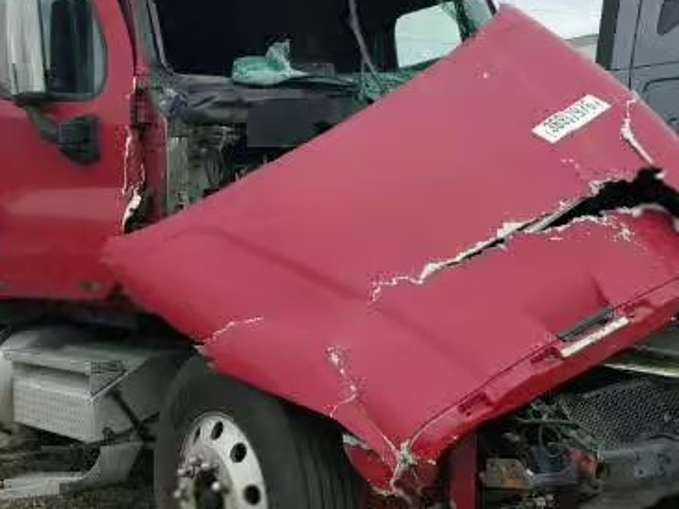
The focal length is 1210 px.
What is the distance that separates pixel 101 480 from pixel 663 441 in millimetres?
2008

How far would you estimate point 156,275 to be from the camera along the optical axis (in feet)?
12.7

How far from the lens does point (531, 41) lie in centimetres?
394

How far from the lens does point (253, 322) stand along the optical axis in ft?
11.6

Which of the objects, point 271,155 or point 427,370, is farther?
point 271,155

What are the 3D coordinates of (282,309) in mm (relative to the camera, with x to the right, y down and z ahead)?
(-164, 158, 3500)

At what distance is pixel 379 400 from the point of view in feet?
10.5

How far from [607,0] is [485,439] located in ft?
20.6

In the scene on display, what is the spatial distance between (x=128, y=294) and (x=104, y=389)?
1.81ft

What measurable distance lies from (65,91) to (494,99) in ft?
5.51

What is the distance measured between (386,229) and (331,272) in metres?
0.21

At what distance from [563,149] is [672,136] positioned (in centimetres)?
37

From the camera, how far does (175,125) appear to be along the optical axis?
4.21 meters

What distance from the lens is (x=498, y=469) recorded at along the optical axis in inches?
133

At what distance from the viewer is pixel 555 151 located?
3.61m

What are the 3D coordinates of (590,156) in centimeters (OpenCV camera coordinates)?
(73, -29, 357)

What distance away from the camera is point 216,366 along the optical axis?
3.61 meters

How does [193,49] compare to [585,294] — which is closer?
[585,294]

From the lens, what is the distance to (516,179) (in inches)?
141

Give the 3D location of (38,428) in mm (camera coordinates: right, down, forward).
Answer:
(-1219, 702, 4867)

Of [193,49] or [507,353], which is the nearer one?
[507,353]
